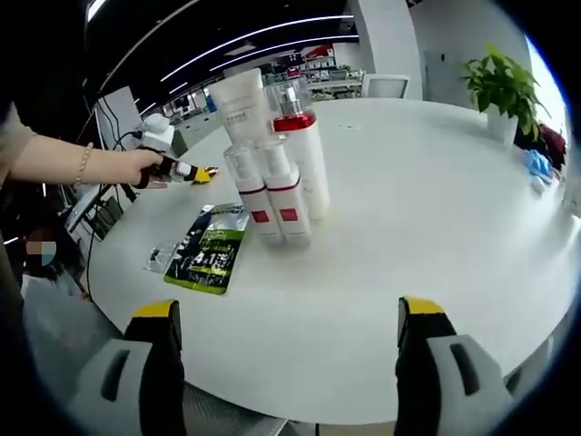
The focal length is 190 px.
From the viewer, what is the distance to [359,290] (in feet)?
0.518

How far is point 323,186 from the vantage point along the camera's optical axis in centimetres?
21.3

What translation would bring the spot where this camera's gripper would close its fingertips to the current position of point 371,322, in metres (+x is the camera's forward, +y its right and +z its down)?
(0.005, 0.059, 0.033)

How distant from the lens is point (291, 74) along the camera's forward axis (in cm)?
388.8

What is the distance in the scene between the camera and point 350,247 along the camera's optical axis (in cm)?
19.6

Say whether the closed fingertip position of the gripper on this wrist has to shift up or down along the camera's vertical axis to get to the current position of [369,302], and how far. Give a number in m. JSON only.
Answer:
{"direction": "down", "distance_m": 0.020}

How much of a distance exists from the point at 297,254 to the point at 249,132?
14.1cm

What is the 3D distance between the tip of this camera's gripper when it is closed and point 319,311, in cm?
4.1

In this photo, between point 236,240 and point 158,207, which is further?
point 158,207

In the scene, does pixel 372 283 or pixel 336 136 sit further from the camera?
pixel 336 136

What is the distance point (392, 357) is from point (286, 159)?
7.28 inches

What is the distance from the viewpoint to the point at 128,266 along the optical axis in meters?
0.261

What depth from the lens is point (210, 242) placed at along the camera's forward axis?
251 millimetres

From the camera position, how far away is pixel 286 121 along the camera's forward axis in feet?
0.535

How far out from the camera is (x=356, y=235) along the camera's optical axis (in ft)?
0.675

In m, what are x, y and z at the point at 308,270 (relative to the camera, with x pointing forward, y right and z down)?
(0.189, 0.020, 0.053)

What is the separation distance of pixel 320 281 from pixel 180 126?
11.055 feet

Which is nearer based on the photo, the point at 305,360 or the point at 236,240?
the point at 305,360

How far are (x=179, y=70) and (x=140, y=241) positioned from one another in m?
5.829

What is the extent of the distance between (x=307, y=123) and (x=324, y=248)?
0.130 meters

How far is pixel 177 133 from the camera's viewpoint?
9.591 feet

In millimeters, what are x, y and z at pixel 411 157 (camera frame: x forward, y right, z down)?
(301, 239, -116)

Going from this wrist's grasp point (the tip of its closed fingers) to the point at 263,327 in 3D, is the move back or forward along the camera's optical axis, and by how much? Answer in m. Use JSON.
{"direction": "forward", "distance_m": 0.025}

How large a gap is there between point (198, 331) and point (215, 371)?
0.049 metres

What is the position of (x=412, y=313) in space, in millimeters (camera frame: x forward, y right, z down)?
(72, 62, 48)

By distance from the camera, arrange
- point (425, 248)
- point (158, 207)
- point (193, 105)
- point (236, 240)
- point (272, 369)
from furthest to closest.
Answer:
point (193, 105) → point (158, 207) → point (236, 240) → point (425, 248) → point (272, 369)

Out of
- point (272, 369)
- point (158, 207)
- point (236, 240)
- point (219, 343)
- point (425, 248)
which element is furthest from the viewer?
point (158, 207)
